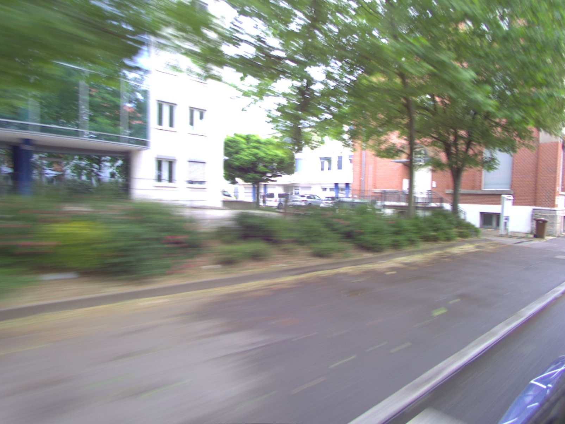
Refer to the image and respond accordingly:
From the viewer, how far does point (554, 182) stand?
60.1 ft

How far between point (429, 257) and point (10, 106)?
10658 millimetres

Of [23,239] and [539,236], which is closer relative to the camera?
[23,239]

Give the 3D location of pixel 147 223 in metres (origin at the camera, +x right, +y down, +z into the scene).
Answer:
(-2.26, 0.18, 5.75)

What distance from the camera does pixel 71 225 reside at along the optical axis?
15.5 feet

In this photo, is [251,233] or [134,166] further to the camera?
[134,166]

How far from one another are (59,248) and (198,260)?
2221 millimetres

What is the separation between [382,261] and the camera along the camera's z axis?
8641mm

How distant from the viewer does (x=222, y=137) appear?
2702 cm

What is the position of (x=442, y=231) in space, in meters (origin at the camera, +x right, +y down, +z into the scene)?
(5.22, 0.63, 11.87)

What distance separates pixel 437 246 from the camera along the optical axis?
11039 millimetres

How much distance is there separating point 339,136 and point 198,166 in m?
9.77

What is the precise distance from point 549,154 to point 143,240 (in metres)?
20.6

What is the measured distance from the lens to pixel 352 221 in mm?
9372

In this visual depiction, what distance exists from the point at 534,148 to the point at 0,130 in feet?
73.5

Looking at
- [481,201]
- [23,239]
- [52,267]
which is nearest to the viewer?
[23,239]

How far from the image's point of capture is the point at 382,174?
25325 millimetres

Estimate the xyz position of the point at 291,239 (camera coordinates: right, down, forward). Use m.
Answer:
(0.21, 0.63, 8.29)

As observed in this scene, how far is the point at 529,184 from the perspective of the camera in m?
19.2

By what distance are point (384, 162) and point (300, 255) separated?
63.0 ft

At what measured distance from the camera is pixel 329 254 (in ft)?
26.2

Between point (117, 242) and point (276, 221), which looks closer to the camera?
point (117, 242)

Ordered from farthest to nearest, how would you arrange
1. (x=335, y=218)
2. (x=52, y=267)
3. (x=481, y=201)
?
(x=481, y=201)
(x=335, y=218)
(x=52, y=267)
